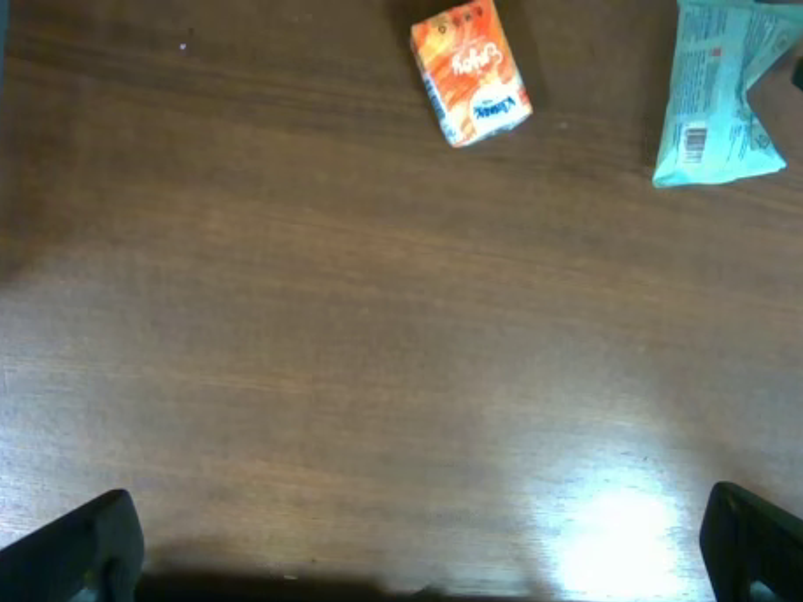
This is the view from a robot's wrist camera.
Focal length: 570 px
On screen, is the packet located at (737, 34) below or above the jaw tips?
above
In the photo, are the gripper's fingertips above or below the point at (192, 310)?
below
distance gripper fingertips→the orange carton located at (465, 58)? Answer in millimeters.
311 mm
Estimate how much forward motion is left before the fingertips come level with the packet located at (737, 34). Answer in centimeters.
33.3 cm
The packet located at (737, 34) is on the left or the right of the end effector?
right
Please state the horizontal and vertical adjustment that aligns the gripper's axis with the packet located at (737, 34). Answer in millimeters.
right by 199 mm / up by 76 mm
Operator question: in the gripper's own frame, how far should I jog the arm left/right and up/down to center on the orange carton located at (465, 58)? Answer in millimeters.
right by 24 mm / up by 61 mm
